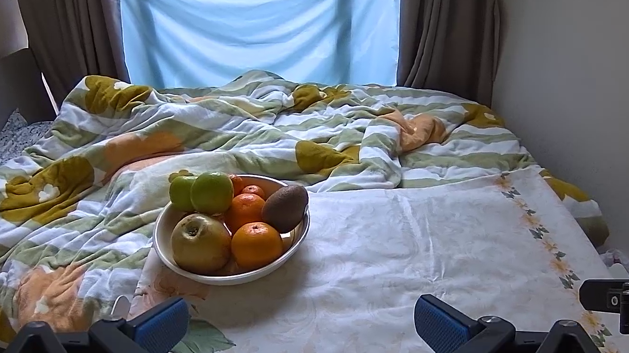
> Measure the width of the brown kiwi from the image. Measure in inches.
1.8 in
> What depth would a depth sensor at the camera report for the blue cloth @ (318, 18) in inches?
Around 54.1 in.
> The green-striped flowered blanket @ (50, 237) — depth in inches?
Somewhere near 27.5 in.
